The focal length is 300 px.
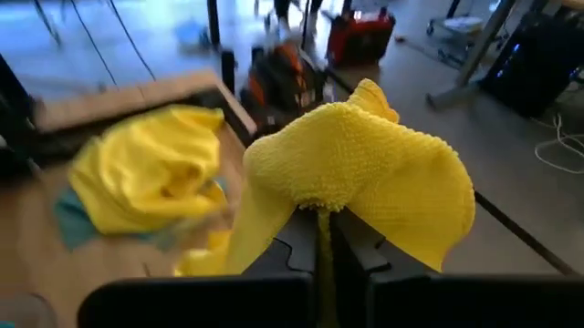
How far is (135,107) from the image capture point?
0.59 metres

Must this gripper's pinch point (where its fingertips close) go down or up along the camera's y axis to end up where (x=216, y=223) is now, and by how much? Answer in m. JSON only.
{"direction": "down", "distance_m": 0.069}

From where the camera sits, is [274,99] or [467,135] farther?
[467,135]

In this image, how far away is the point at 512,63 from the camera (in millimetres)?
2369

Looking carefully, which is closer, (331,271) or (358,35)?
(331,271)

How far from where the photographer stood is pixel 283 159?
10.4cm

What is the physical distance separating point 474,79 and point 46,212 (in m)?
3.04

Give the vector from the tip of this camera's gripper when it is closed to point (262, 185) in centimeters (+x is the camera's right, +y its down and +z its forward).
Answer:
(-2.3, -1.1, 0.1)

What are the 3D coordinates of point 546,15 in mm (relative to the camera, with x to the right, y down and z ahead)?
(1779, -1065, 2093)

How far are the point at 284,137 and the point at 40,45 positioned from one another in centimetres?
299.6

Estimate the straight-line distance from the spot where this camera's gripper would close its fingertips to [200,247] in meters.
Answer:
0.35

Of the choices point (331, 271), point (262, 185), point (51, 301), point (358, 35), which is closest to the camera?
point (331, 271)

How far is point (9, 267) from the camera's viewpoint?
1.213 ft

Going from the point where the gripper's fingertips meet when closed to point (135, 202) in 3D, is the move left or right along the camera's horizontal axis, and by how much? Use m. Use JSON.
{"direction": "left", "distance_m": 0.223}

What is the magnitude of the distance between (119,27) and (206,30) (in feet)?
2.39

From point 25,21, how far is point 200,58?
151.0 centimetres

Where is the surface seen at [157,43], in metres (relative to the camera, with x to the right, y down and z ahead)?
(-1.139, -0.999, 2.408)

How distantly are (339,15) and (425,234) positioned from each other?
2.56m

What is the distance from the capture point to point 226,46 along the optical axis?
8.147 feet

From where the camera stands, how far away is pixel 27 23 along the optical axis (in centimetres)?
239.6

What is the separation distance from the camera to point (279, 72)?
52.37 inches

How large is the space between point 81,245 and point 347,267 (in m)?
0.45

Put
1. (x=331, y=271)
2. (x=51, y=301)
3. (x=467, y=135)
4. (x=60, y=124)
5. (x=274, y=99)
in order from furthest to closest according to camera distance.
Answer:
(x=467, y=135) > (x=274, y=99) > (x=60, y=124) > (x=51, y=301) > (x=331, y=271)

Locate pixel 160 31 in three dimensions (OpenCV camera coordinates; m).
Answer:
(-1.176, -1.155, 2.535)

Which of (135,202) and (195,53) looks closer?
(135,202)

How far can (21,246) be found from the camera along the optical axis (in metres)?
0.39

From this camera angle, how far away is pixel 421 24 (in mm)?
3243
